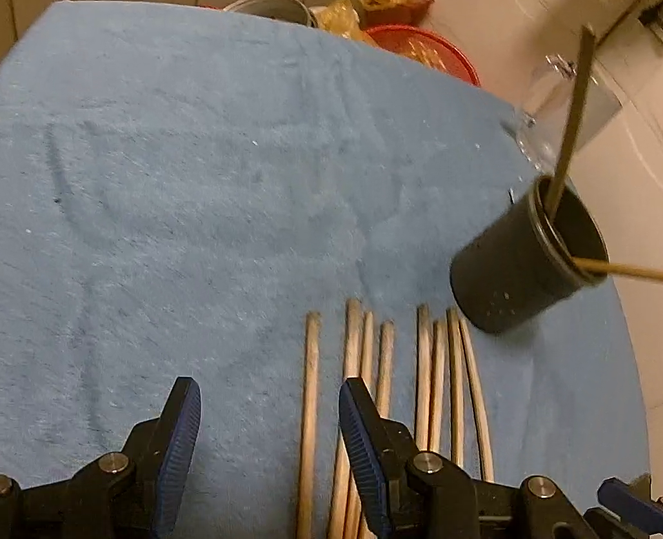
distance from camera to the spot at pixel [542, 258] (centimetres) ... 21.5
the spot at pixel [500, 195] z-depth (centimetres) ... 38.1
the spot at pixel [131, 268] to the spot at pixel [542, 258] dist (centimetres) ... 23.9
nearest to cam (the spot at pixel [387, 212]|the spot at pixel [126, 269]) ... spot at pixel [126, 269]
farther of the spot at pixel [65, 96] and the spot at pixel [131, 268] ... spot at pixel [65, 96]
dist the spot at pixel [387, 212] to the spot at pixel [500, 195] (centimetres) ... 16.2
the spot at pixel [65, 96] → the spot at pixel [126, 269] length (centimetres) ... 16.9
